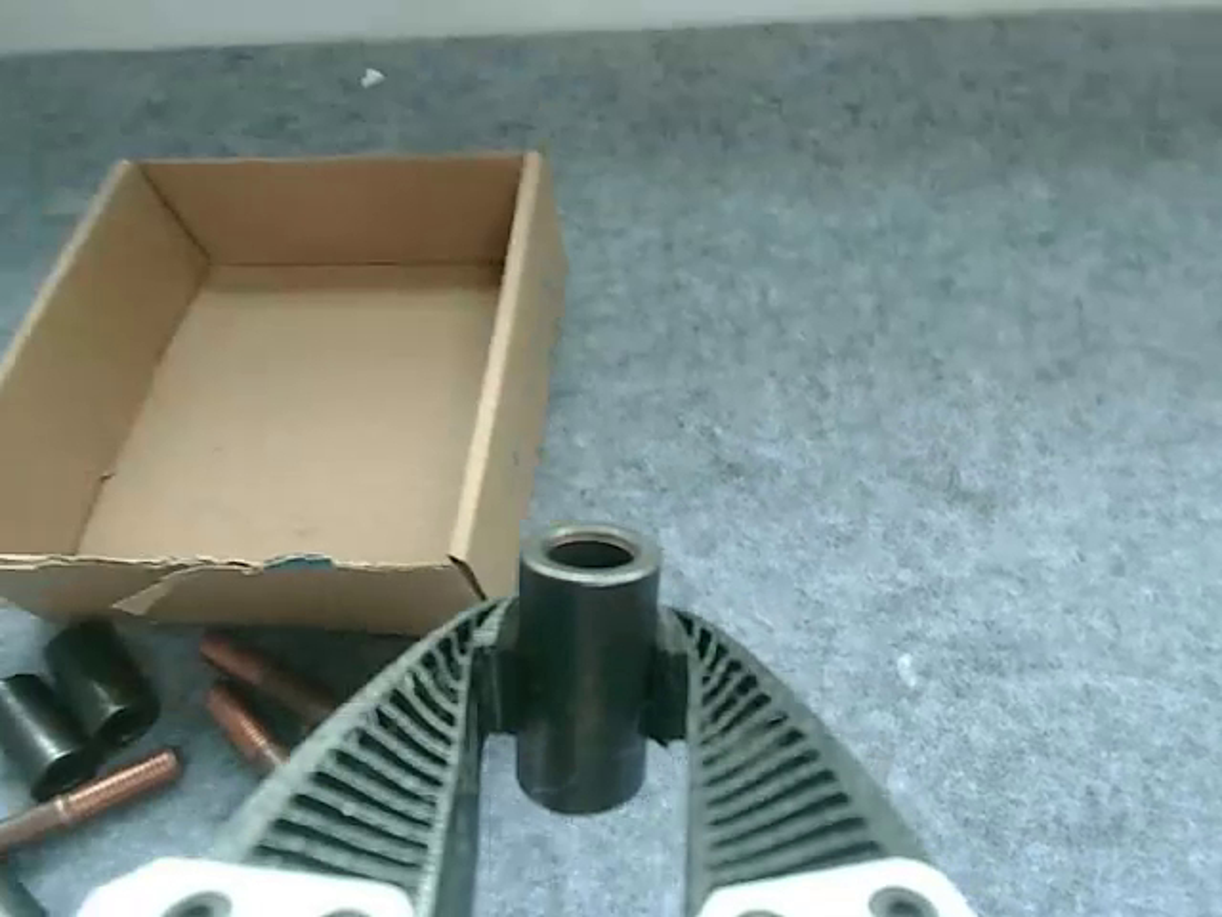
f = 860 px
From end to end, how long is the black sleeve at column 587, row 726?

0.039 metres

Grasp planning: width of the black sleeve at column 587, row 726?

0.017 metres

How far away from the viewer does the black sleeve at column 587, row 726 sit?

0.112 metres

